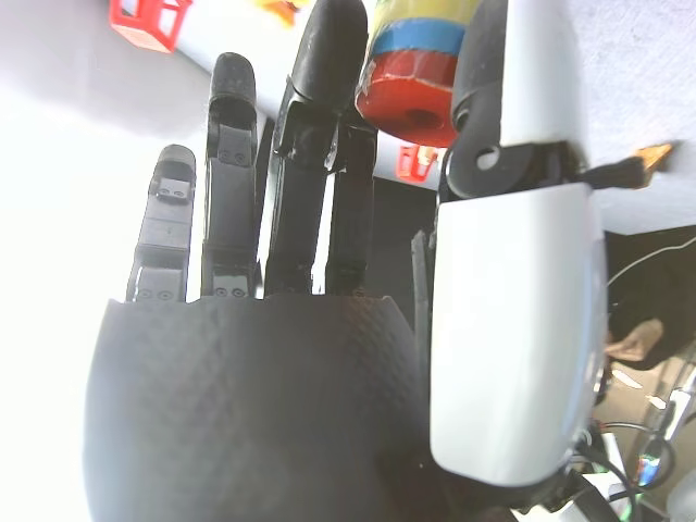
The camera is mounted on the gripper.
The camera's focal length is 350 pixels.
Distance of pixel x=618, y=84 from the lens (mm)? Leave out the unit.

197

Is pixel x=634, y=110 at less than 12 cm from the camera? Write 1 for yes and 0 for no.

0

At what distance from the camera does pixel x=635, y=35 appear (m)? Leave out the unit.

0.155

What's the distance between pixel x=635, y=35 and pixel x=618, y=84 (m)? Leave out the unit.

0.048

